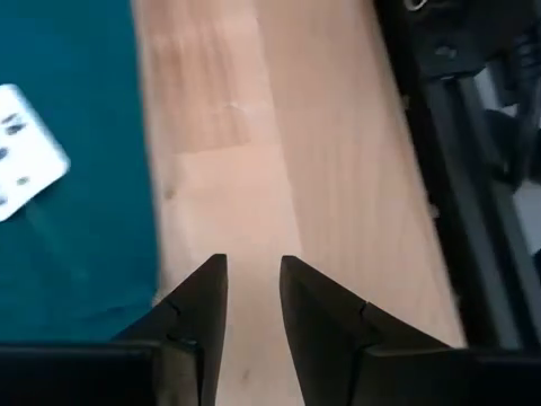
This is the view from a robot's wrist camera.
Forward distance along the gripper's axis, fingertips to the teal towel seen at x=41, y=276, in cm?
2.1 centimetres

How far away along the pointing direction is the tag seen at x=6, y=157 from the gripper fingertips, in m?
0.046 metres

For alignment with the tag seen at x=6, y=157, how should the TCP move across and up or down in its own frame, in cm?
Left: 9.5 centimetres; up: 2.5 centimetres

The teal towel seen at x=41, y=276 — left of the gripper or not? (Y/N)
Y

